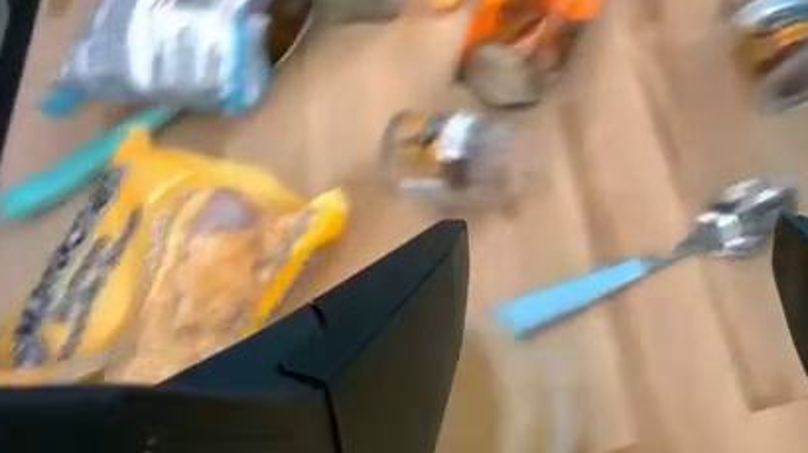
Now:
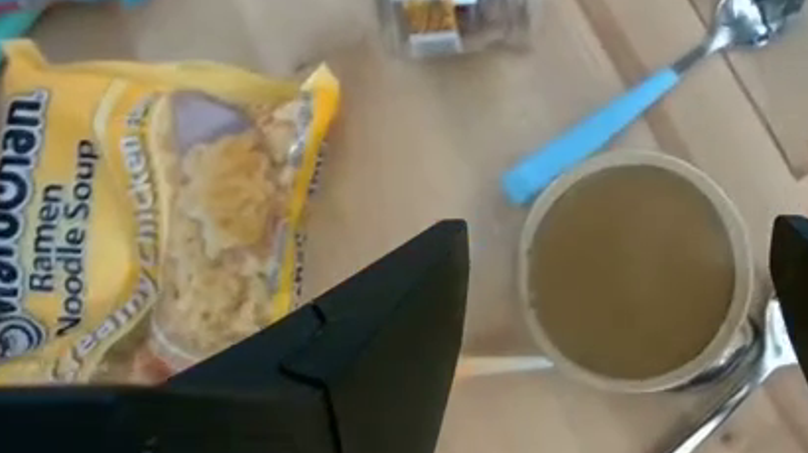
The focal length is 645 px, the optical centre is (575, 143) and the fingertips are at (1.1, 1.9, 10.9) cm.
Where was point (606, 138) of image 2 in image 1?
[563, 309]
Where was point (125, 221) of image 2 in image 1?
[131, 279]
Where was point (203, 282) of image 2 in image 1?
[160, 348]
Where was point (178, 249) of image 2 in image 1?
[154, 313]
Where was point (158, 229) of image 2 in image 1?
[148, 292]
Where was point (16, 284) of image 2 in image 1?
[47, 310]
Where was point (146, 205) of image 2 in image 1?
[149, 270]
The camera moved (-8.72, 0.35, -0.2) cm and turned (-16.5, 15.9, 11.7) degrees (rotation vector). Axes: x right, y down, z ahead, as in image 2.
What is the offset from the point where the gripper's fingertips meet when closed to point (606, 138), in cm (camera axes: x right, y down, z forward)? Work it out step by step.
Match in image 1: (563, 309)
Lens distortion: small
With the camera's turn undone = (563, 309) rotated by (16.5, -15.9, -11.7) degrees = (398, 140)
Disparity in x = 398 - 606 = -208 px
Pixels from centre = 398 - 575 = -177 px
Depth = (focal length · move right - pixels from centre · move ahead) / disparity = (645 · (-8.72) - (-177) · (-0.2)) / (-208) = (-5624.4 - 35.4) / (-208) = -5659.8 / (-208) = 27.2 cm
Right of the camera = (x - centre x) · depth / focal length = (606 - 575) · 27.2 / 645 = 1.3 cm
Down from the camera = (y - centre y) · depth / focal length = (138 - 143) · 27.2 / 645 = -0.2 cm
Offset = (right, down, depth) - fingertips = (1.3, -0.2, 27.2) - (1.1, 1.9, 10.9) = (0.2, -2.1, 16.3) cm
If I closed now, would that point be between the fingertips? no
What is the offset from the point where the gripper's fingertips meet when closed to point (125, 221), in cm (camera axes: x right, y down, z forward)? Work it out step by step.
Match in image 1: (131, 279)
Lens distortion: small
With the camera's turn undone = (131, 279) rotated by (16.5, -15.9, -11.7) degrees = (-141, 230)
Disparity in x = -141 - 125 = -266 px
Pixels from centre = -141 - 575 = -716 px
Depth = (focal length · move right - pixels from centre · move ahead) / disparity = (645 · (-8.72) - (-716) · (-0.2)) / (-266) = (-5624.4 - 143.2) / (-266) = -5767.6 / (-266) = 21.7 cm
Right of the camera ≈ -15.4 cm
Down from the camera ≈ 2.7 cm
Offset = (right, down, depth) - fingertips = (-15.4, 2.7, 21.7) - (1.1, 1.9, 10.9) = (-16.5, 0.8, 10.8) cm
If I closed now, would that point be between the fingertips? no
